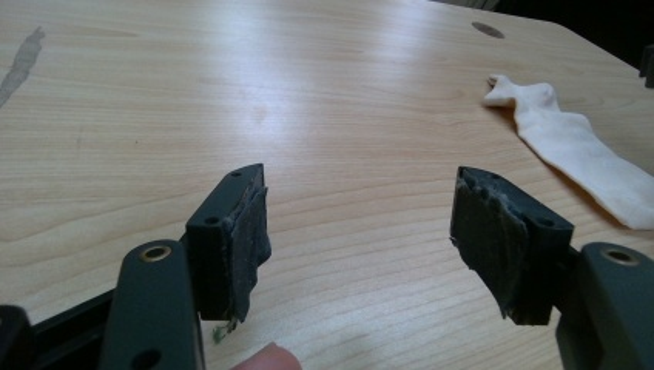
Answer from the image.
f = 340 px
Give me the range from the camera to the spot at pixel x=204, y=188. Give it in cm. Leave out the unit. 14.9
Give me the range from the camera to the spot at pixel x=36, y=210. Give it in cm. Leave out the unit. 12.3
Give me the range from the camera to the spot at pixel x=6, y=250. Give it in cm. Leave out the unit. 11.1
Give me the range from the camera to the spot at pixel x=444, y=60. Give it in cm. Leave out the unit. 33.2
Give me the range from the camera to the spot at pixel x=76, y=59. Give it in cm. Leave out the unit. 18.9
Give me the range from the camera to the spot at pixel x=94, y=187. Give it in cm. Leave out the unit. 13.5
